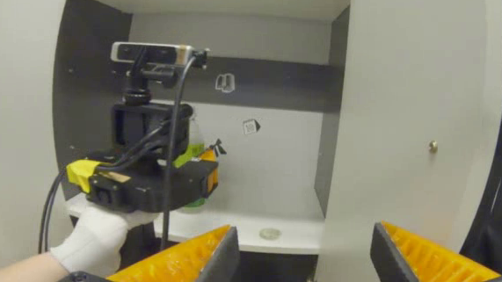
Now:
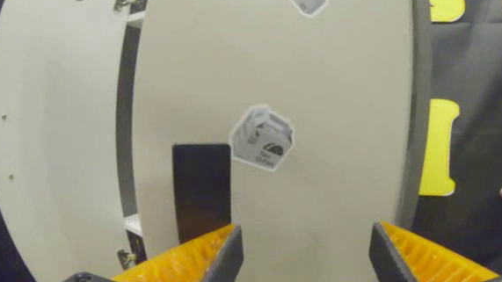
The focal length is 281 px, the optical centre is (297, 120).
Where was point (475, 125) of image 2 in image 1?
hidden
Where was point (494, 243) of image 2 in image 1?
hidden
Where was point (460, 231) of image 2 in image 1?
hidden
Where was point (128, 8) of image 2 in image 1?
out of view
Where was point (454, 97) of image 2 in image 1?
hidden
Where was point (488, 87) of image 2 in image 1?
hidden
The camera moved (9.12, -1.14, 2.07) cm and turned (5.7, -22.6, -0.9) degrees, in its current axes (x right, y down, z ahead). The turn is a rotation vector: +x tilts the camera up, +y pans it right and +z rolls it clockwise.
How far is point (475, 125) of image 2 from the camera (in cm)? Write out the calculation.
In image 1: hidden, so can't triangulate
Depth ~ 68.1 cm
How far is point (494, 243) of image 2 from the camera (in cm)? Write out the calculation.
In image 1: hidden, so can't triangulate
Depth ~ 65.5 cm
